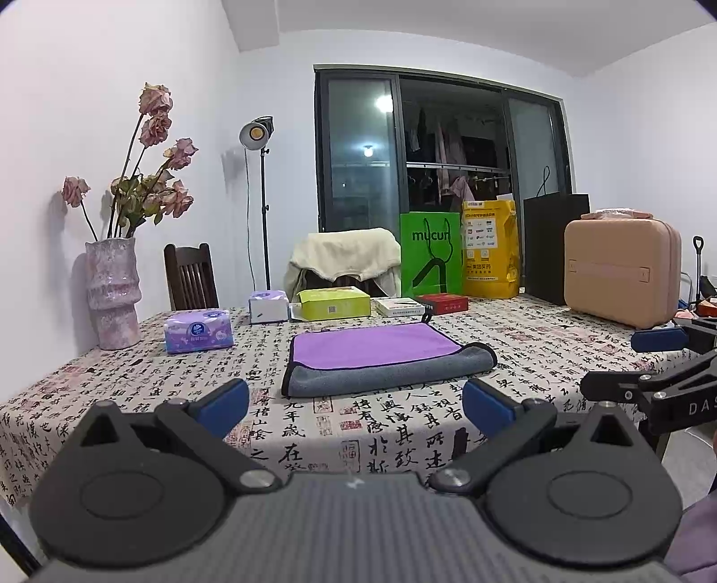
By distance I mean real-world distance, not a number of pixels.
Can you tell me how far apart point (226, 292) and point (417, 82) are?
7.616ft

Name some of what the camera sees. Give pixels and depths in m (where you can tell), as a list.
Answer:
- folded towel (381, 359)
- calligraphy-print cloth (403, 431): 0.323 m
- chair (191, 278): 1.279 m
- pink case (623, 278): 0.551 m
- green box (334, 303): 0.825 m

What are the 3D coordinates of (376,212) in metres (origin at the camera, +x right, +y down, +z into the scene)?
(0.159, -0.663, 2.524)

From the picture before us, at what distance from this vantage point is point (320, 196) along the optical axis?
2.368 m

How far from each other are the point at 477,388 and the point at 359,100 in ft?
8.913

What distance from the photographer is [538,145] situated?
2.545 meters

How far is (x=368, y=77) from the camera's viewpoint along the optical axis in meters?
2.273

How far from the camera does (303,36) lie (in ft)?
6.769

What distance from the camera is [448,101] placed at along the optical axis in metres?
2.878

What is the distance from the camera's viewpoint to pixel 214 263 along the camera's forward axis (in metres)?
1.670

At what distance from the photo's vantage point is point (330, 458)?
31.3 cm

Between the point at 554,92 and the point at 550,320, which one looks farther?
the point at 554,92

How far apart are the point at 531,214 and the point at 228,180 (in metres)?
1.836

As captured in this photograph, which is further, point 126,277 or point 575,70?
point 575,70

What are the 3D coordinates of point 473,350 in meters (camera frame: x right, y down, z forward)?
(0.173, 0.076, 0.469)

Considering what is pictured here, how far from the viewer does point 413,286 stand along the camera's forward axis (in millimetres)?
984

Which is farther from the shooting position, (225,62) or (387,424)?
(225,62)

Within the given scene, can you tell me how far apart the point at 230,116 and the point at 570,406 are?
94.67 inches
